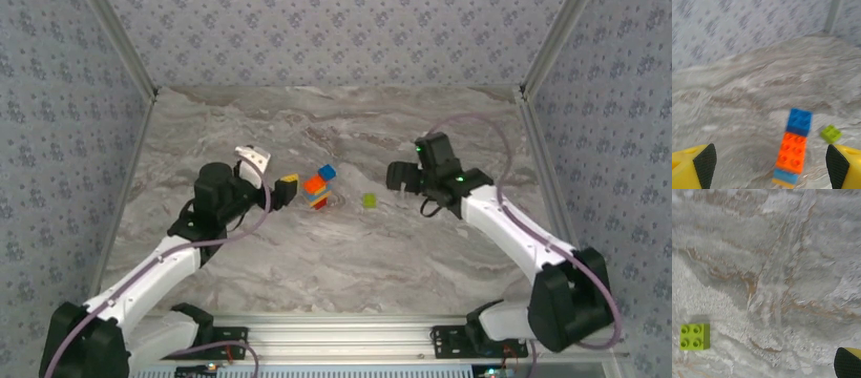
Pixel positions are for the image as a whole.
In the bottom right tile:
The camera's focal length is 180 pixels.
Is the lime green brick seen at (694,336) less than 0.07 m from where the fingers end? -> no
